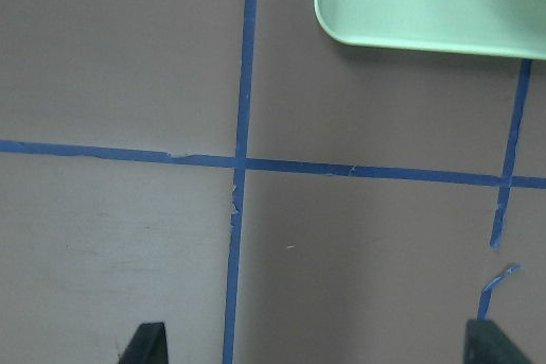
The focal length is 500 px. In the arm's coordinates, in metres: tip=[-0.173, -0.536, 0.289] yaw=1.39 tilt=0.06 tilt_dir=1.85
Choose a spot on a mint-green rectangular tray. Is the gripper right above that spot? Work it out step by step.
Mint-green rectangular tray: at (455, 7)
Where the gripper would land: (282, 201)
Error right in the image ≈ 0.147 m
Error up in the image ≈ 0.161 m
Image right, in the arm's axes = (cos(yaw), sin(yaw)) = (cos(1.39), sin(1.39)) = (0.180, 0.984)
Image up, in the arm's axes = (-sin(yaw), cos(yaw)) = (-0.984, 0.180)
Move = error right × image right + error up × image up = 0.147 × (0.180, 0.984) + 0.161 × (-0.984, 0.180) = (-0.132, 0.174) m
Goal = tip + move = (-0.173, -0.536) + (-0.132, 0.174) = (-0.305, -0.362) m
Length of the move = √((-0.132)² + 0.174²) = 0.218 m
Lined up (within 0.02 m)? 0.218 ≥ 0.02, so no
